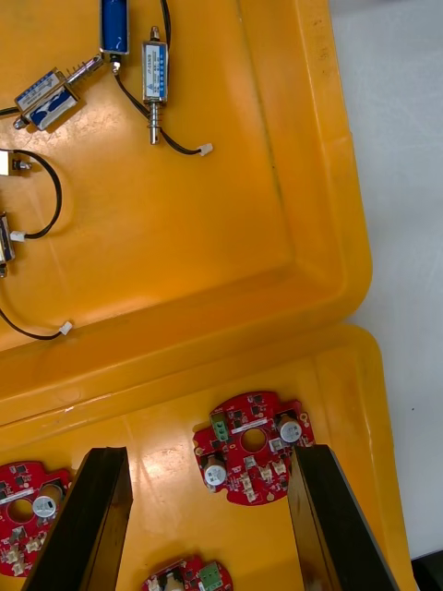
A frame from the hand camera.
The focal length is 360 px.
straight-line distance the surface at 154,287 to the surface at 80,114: 11 centimetres.
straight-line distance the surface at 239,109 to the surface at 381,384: 19 centimetres.
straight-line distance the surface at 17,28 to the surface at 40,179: 8 centimetres.
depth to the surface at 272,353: 20 centimetres.
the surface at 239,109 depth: 22 centimetres.
